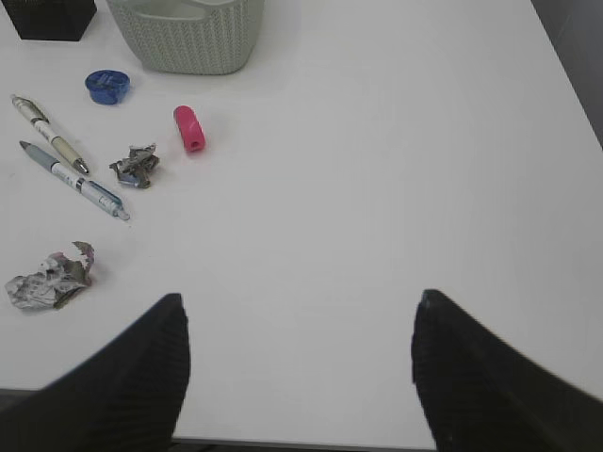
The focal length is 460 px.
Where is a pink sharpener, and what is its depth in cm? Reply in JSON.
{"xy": [188, 129], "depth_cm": 42.4}
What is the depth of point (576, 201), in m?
0.420
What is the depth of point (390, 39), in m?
0.565
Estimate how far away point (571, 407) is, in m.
0.069
